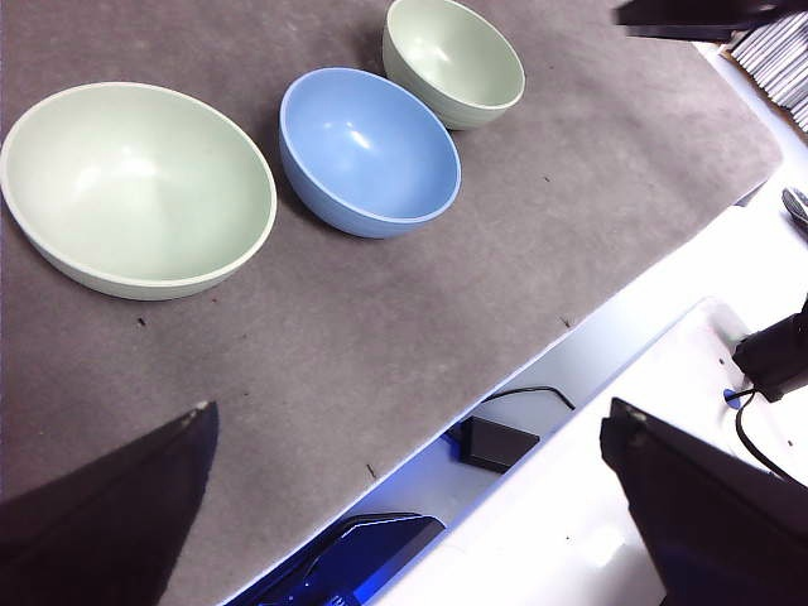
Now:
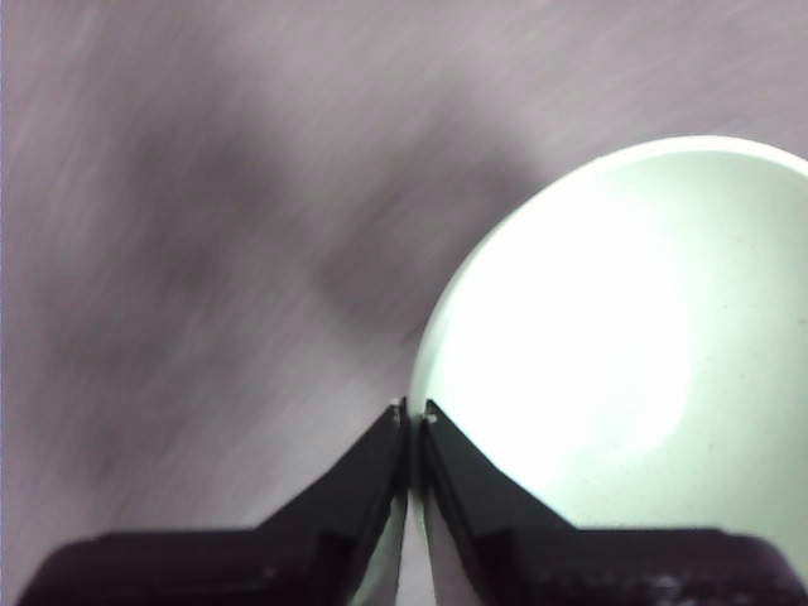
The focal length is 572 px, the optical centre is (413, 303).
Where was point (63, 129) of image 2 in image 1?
out of view
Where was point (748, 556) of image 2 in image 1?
on the gripper
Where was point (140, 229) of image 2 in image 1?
out of view
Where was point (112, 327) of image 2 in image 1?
out of view
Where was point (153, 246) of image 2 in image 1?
out of view
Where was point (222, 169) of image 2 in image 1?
out of view
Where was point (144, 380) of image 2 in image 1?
out of view
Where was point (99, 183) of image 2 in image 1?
out of view
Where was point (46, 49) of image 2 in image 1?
out of view
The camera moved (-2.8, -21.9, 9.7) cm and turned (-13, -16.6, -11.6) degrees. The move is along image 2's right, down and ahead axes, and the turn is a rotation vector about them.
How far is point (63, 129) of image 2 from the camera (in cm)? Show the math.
In image 1: out of view, so can't triangulate
Depth ≈ 26.3 cm
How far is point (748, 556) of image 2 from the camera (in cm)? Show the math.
In image 1: it moves with the camera, so can't triangulate
Depth ≈ 5.4 cm
